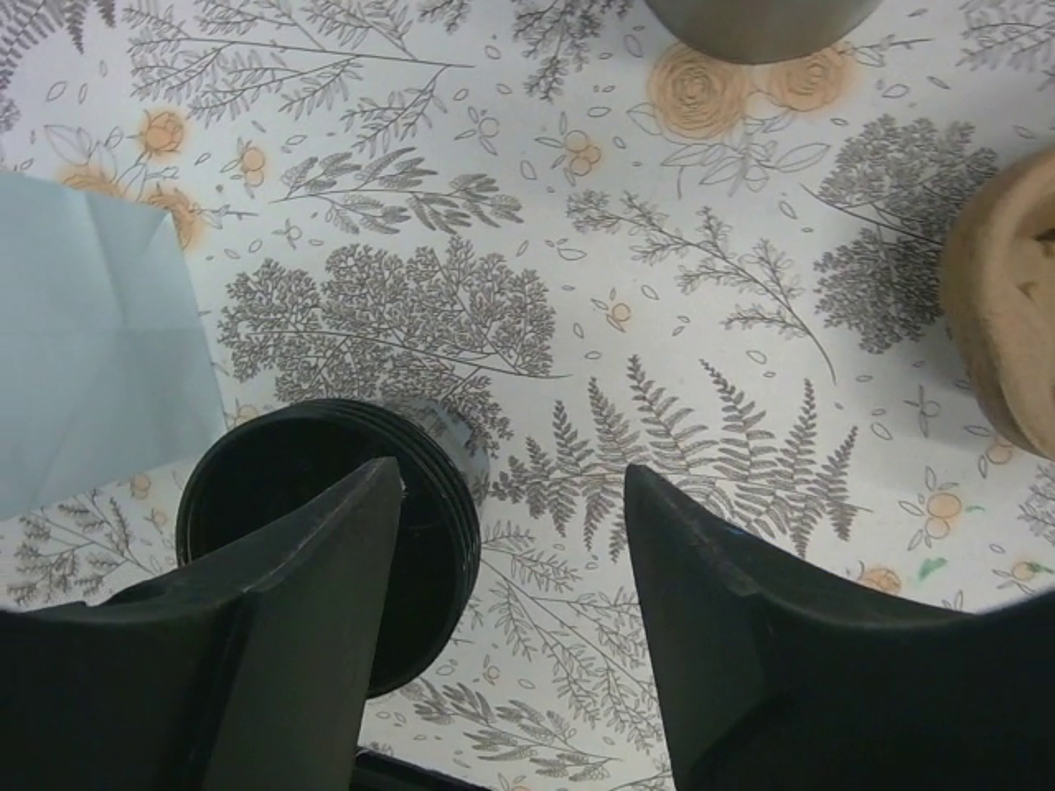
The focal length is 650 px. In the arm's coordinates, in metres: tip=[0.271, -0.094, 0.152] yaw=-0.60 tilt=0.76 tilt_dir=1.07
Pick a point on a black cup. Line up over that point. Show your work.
Black cup: at (281, 460)
Spot straight below the gripper: (542, 405)
Error right in the picture ≈ -0.077 m
Error up in the picture ≈ -0.008 m
Picture right, in the arm's axes = (cos(yaw), sin(yaw)) = (cos(-0.60), sin(-0.60)) = (0.825, -0.565)
Picture up, in the arm's axes = (-sin(yaw), cos(yaw)) = (0.565, 0.825)
Move = error right × picture right + error up × picture up = -0.077 × (0.825, -0.565) + (-0.008) × (0.565, 0.825) = (-0.068, 0.037) m
New position = tip + move = (0.271, -0.094) + (-0.068, 0.037) = (0.203, -0.057) m
Length of the move = √((-0.068)² + 0.037²) = 0.077 m
Lined up to begin with (within 0.02 m)? 0.077 ≥ 0.02, so no
